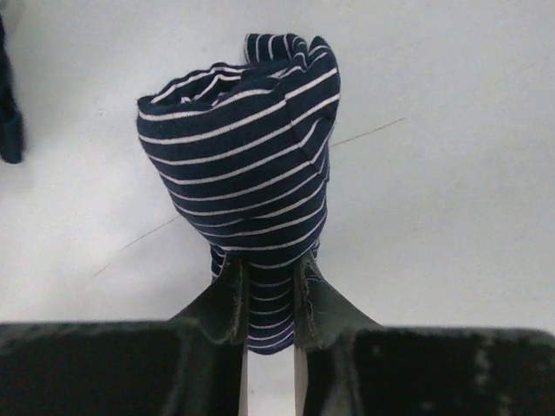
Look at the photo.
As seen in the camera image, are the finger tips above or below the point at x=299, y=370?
The finger tips appear above the point at x=299, y=370 in the camera image.

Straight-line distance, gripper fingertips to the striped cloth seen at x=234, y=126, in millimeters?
62 millimeters, roughly.

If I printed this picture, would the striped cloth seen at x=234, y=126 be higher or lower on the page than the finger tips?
In the picture, the striped cloth seen at x=234, y=126 appears higher than the finger tips.

